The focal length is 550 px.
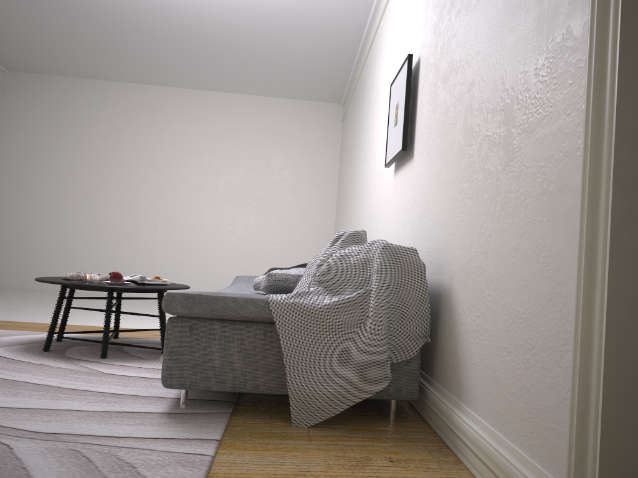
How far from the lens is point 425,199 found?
2.82m

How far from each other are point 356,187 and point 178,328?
3942mm

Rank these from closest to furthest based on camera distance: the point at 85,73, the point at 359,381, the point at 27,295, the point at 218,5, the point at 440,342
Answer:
the point at 359,381 → the point at 440,342 → the point at 218,5 → the point at 27,295 → the point at 85,73

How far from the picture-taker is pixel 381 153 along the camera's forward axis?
14.5 feet

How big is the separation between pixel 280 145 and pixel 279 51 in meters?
2.04

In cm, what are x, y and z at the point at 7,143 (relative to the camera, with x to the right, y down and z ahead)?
(-495, -143, 818)

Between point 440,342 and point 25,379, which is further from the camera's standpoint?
point 25,379

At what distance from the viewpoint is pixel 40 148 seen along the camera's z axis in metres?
8.22

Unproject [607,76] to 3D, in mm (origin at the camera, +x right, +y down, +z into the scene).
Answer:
(583, -358, 1207)

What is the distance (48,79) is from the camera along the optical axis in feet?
27.1

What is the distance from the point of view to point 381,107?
4597mm

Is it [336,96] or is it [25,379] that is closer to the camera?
[25,379]

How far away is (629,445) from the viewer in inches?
45.0

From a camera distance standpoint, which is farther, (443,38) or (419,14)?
(419,14)

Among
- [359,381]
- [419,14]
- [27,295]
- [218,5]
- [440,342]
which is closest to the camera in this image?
[359,381]

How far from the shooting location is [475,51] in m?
2.19

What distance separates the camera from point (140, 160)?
27.4 feet

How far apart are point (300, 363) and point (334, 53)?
17.1ft

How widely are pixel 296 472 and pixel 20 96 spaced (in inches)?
334

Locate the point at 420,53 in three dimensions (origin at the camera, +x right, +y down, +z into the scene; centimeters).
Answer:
(46, -108, 321)

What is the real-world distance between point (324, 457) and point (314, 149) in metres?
7.08

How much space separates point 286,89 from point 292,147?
0.88 m

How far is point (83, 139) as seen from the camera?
8.28 m
